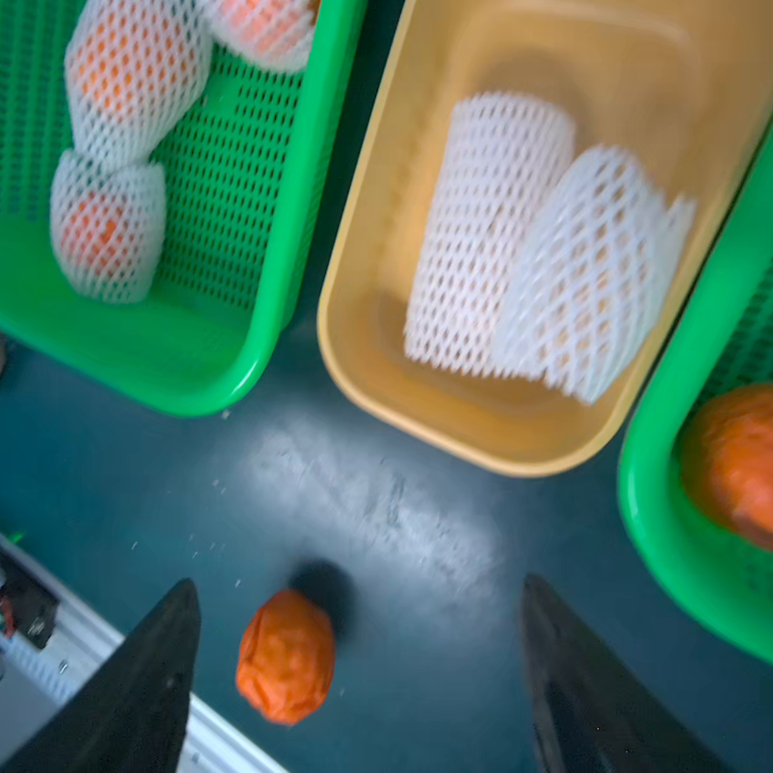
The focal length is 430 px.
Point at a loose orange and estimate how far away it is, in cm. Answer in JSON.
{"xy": [285, 654], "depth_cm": 29.7}
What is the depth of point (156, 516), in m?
0.41
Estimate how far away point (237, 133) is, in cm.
31.8
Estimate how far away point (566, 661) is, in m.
0.07
